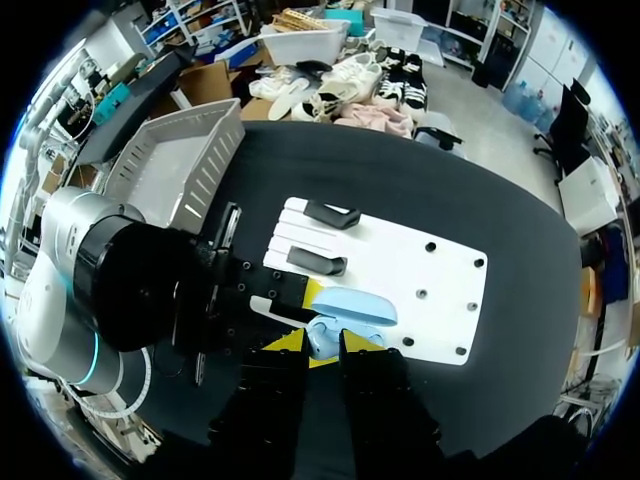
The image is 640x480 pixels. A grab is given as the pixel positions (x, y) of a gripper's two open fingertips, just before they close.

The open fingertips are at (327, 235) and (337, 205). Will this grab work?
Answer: Yes

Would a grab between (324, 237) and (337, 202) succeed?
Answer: Yes

